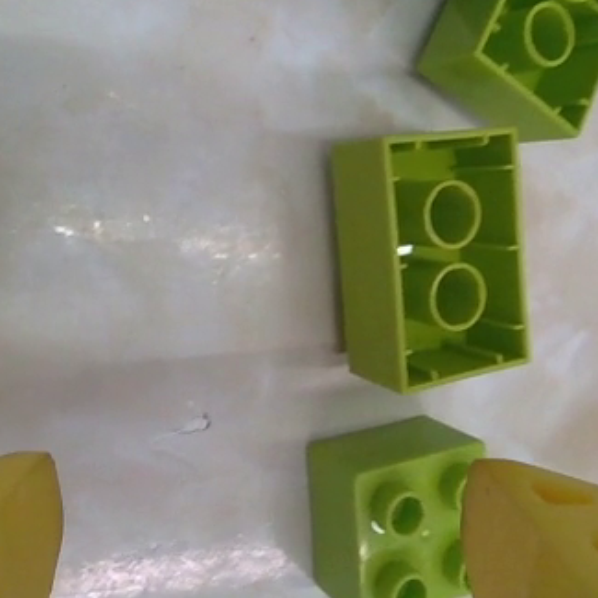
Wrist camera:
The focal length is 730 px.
If this photo were rotated 180 degrees, which side would the lime green brick at column 389, row 481 be on, right or left?
a) right b) left
Answer:
b
Which of the image's two halves, right or left, should you print if you want the lime green brick at column 389, row 481 in the print?
a) left b) right
Answer:
b
